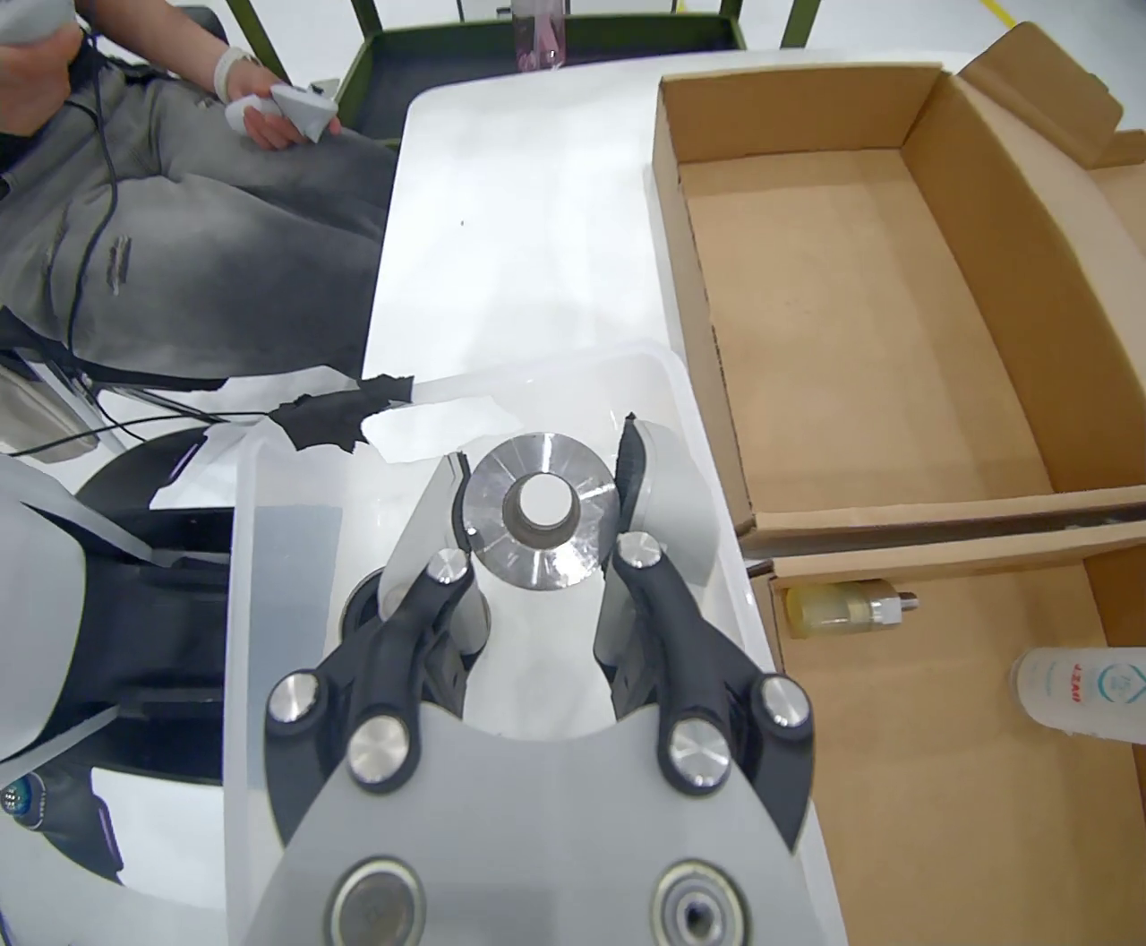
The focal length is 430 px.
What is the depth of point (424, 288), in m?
0.33
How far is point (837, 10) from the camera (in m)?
1.44
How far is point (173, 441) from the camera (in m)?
0.59
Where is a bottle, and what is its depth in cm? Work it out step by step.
Location: (853, 606)
Opposite edges: (787, 613), (917, 601)
Apparent size = sqrt((917 - 787)**2 + (613 - 601)**2) = 131 px
Actual size ~ 6.4 cm
Distance from the camera = focal length * actual size / apparent size = 430 * 6.4 / 131 = 21.0 cm
